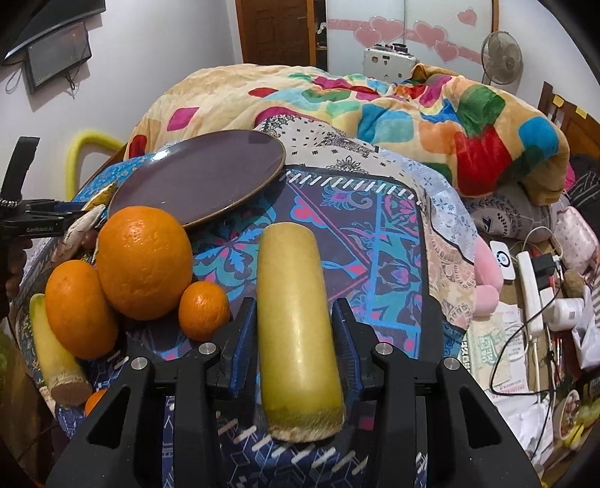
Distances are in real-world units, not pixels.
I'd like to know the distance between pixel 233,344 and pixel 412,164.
Around 41.0 centimetres, point to point.
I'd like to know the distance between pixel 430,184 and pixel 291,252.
Around 35.6 centimetres, point to point.
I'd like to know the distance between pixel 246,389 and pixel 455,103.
Around 71.1 centimetres, point to point.
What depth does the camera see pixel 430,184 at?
Pixel 430,184 sits about 35.1 centimetres away.
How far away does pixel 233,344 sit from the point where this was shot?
Looks like 7.9 centimetres.
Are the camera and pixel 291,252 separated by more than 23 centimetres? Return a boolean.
False
